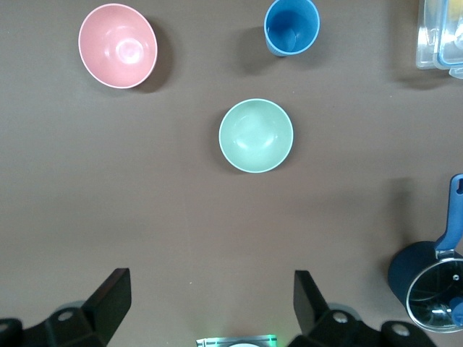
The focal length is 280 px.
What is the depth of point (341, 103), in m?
0.548
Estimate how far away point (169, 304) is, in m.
0.664
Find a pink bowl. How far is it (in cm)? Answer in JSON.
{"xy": [118, 45], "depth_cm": 52.0}
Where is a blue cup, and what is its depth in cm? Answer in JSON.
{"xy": [291, 22], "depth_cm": 49.0}
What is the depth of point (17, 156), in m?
0.582
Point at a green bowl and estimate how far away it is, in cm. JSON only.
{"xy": [256, 135], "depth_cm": 56.0}
